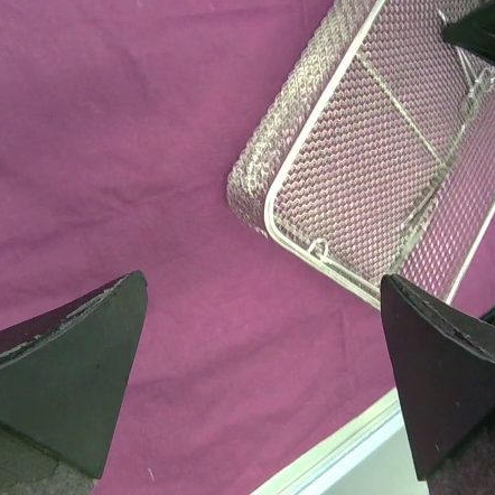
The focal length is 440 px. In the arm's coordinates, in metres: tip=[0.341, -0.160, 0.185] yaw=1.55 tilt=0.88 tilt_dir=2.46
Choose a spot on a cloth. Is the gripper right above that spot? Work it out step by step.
Cloth: at (99, 91)
Going straight down, the gripper lands at: (119, 208)
Error right in the image ~ -0.007 m
Error up in the image ~ 0.071 m
Image right, in the arm's axes = (cos(yaw), sin(yaw)) = (cos(1.55), sin(1.55)) = (0.021, 1.000)
Image up, in the arm's axes = (-sin(yaw), cos(yaw)) = (-1.000, 0.021)
Move = error right * image right + error up * image up = -0.007 * (0.021, 1.000) + 0.071 * (-1.000, 0.021) = (-0.071, -0.006) m
New position = tip + move = (0.341, -0.160) + (-0.071, -0.006) = (0.270, -0.166) m
Length of the move = sqrt((-0.071)**2 + (-0.006)**2) = 0.071 m
Lined up (within 0.02 m)? 0.071 >= 0.02, so no
